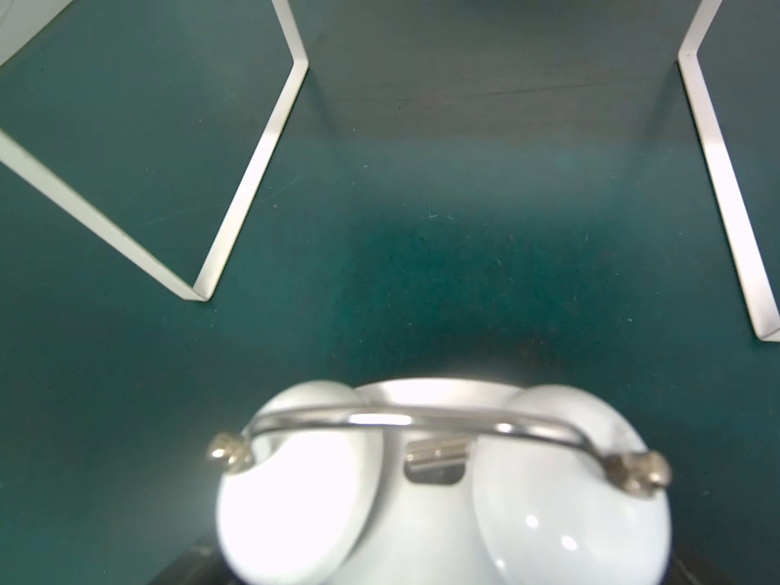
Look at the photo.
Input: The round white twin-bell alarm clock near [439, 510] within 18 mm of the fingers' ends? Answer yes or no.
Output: no
